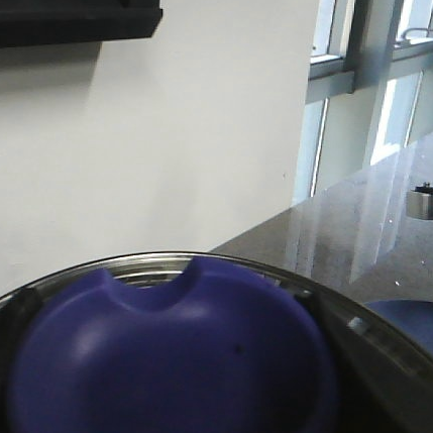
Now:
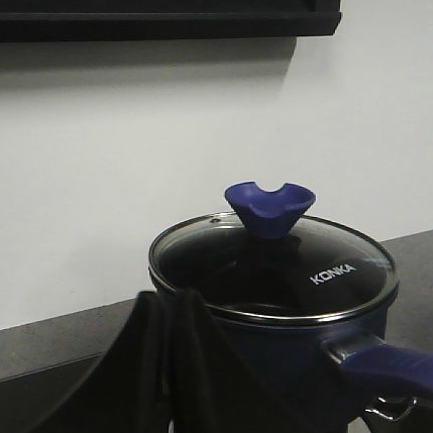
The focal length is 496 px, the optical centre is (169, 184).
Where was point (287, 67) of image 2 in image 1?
[92, 72]
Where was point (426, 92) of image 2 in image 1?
[244, 89]
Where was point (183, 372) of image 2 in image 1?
on the gripper
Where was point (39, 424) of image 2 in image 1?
on the gripper
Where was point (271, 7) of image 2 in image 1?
out of view
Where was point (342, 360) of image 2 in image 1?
out of view
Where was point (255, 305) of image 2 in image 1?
out of view
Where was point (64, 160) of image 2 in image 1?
out of view
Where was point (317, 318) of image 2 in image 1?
out of view
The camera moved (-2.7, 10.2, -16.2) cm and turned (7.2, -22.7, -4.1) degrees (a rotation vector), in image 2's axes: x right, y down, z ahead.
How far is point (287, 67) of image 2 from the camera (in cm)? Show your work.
Same point in image 1: (92, 72)
Lens distortion: small
Corrected for the turn = (92, 72) rotated by (-7.2, 22.7, 4.1) degrees = (297, 137)
Disparity in y = 137 - 67 = 70 px
Pixels from centre = 137 - 184 = -47 px
Depth = (focal length × move down - pixels from centre × move ahead) / disparity = (496 × 10.2 - (-47) × (-16.2)) / 70 = (5059.2 - 761.4) / 70 = 4297.8 / 70 = 61.4 cm
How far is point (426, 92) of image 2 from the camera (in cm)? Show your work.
Same point in image 1: (244, 89)
Lens distortion: small
Corrected for the turn = (244, 89) rotated by (-7.2, 22.7, 4.1) degrees = (473, 158)
Disparity in y = 158 - 92 = 66 px
Pixels from centre = 158 - 184 = -26 px
Depth = (focal length × move down - pixels from centre × move ahead) / disparity = (496 × 10.2 - (-26) × (-16.2)) / 66 = (5059.2 - 421.2) / 66 = 4638 / 66 = 70.3 cm
